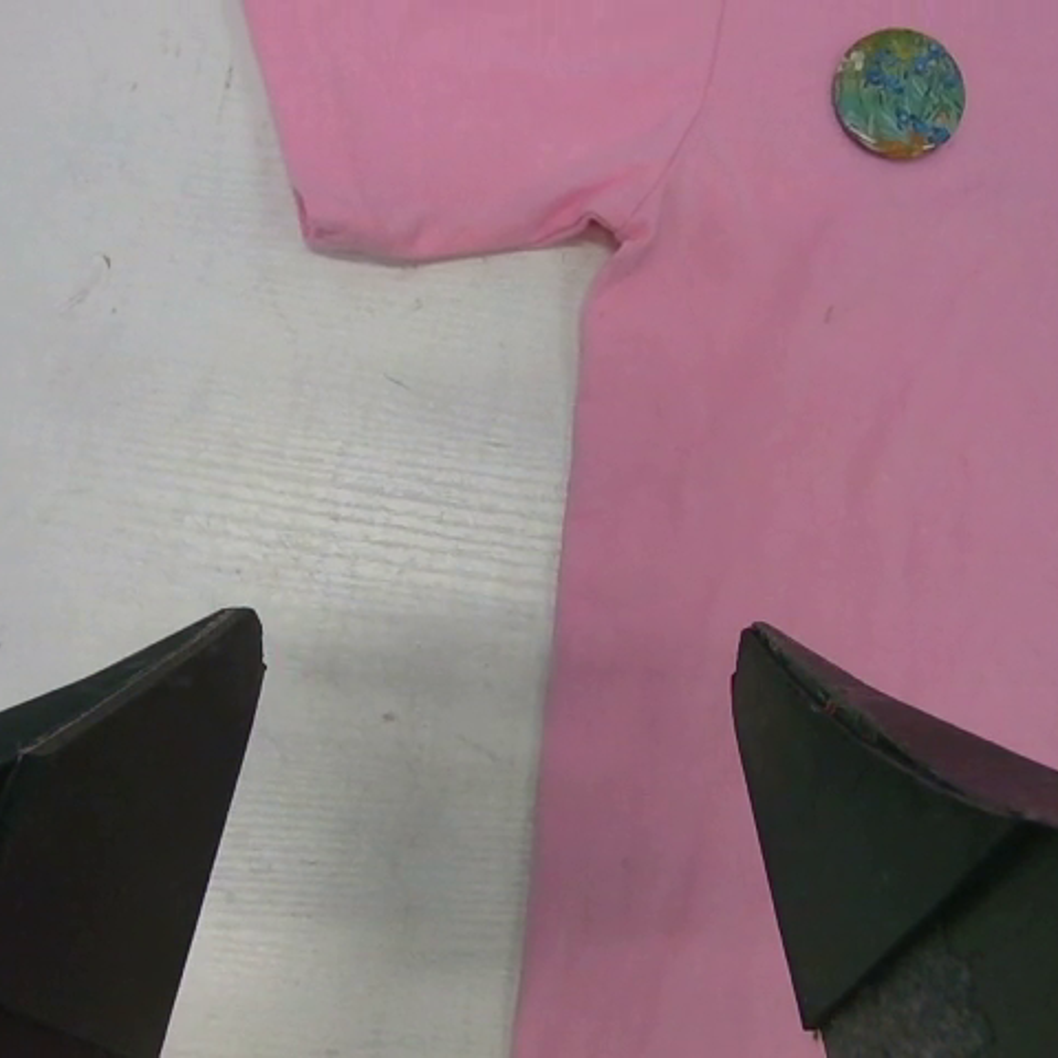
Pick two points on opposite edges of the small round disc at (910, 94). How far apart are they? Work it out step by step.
Physical span ≈ 4.5 cm
Opposite edges: (832, 94), (964, 94)
Span in pixels = 964 - 832 = 132 px
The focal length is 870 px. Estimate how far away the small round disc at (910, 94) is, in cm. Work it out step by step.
Distance from the camera = focal length × physical span / span in pixels = 870 × 4.5 / 132 = 29.7 cm
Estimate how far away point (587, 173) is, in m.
0.264
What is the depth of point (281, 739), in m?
0.246
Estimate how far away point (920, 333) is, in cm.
27.6
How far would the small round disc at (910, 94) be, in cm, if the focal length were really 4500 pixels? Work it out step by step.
Distance from the camera = focal length × physical span / span in pixels = 4500 × 4.5 / 132 = 153.4 cm
